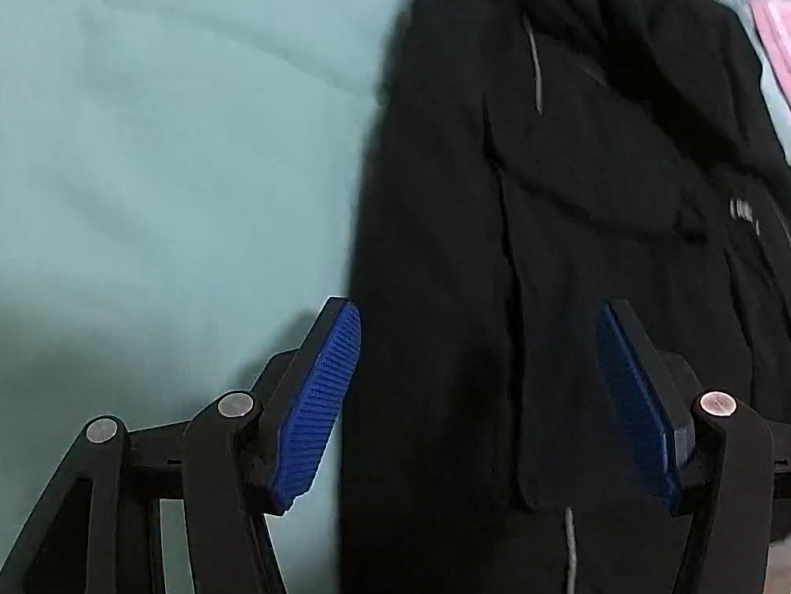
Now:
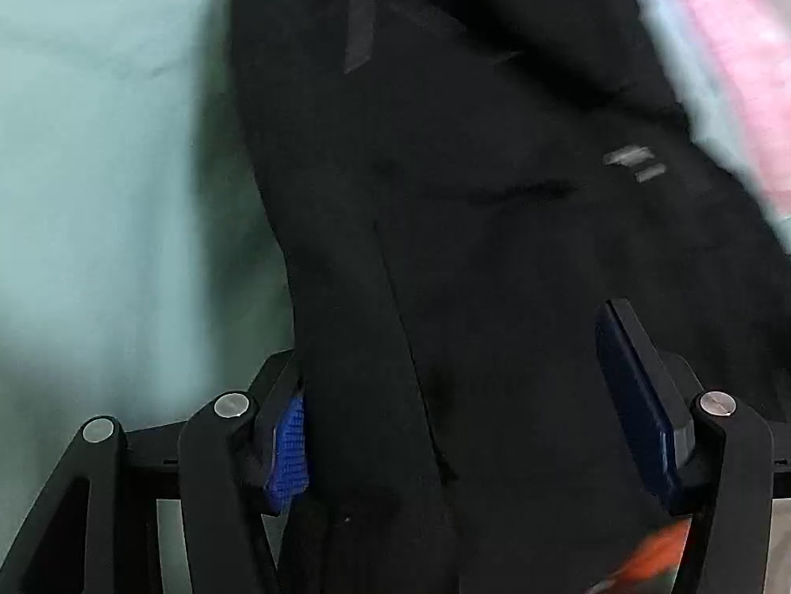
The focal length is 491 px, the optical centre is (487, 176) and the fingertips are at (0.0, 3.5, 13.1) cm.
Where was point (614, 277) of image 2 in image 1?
[732, 322]
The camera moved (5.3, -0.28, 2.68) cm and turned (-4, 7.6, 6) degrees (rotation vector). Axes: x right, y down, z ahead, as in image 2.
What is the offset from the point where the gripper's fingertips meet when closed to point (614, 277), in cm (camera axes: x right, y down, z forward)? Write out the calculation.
Same point in image 1: (732, 322)
Lens distortion: too large to triangulate
Depth ≈ 24.8 cm
Right of the camera ≈ 6.7 cm
Down from the camera ≈ 5.3 cm
From the fingertips = (right, down, depth) - fingertips = (6.7, 5.3, 24.8) - (0.0, 3.5, 13.1) = (6.7, 1.8, 11.7) cm
If I closed now, would that point be between the fingertips? no
